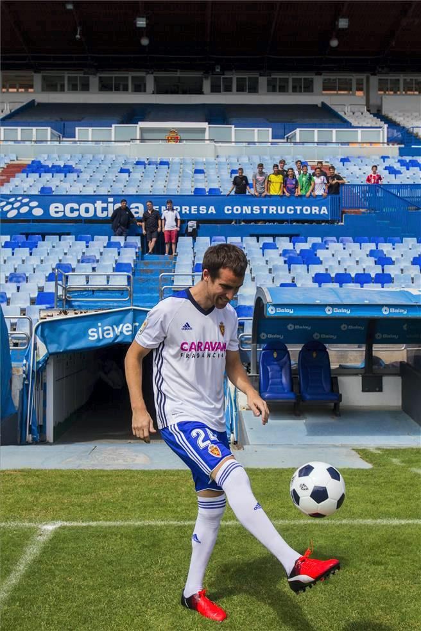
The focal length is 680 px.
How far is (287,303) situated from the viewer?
1118 cm

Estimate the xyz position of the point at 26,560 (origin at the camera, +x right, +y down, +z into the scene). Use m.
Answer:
(-1.38, 1.84, 5.06)

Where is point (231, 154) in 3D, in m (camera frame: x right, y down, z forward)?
(0.97, -7.49, 31.44)

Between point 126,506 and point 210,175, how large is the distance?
72.0 feet

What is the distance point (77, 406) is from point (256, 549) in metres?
11.8

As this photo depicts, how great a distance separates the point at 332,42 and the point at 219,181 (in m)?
24.7

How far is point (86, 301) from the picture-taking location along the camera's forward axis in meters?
15.8

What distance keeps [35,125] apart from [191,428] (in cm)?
4236

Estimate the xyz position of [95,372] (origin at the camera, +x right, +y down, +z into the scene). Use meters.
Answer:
(-3.34, 1.66, 19.55)

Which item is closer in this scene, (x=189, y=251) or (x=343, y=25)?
(x=189, y=251)

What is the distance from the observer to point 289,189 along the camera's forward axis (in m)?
21.9

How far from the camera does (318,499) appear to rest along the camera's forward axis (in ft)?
14.9

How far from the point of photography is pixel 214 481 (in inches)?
165

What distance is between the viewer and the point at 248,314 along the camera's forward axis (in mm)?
14750

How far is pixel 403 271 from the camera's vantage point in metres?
17.7

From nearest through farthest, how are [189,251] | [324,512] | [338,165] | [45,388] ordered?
[324,512] → [45,388] → [189,251] → [338,165]

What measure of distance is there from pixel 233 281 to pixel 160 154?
93.9 ft

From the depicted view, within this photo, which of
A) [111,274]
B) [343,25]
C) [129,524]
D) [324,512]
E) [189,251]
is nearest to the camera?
[324,512]

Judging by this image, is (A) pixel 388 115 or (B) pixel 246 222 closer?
(B) pixel 246 222

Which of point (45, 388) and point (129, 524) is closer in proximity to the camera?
point (129, 524)

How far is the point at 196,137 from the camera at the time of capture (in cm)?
3359

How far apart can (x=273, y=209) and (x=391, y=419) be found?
10863mm

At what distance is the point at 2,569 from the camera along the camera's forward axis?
4.88m
